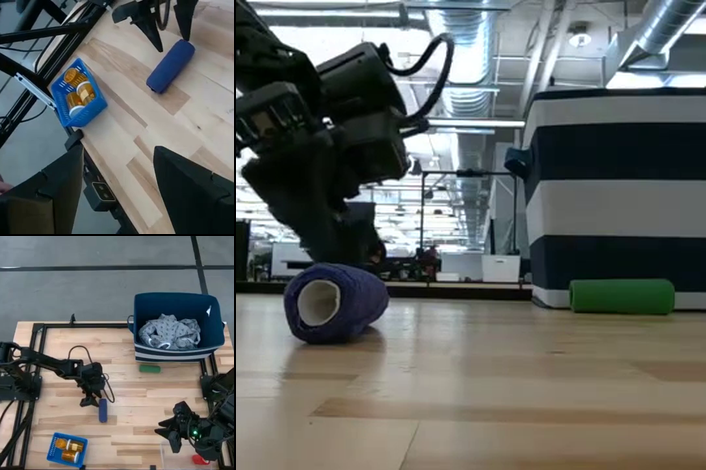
Is the blue basket at <78, 92> on the gripper's right or left side?
Answer:
Left
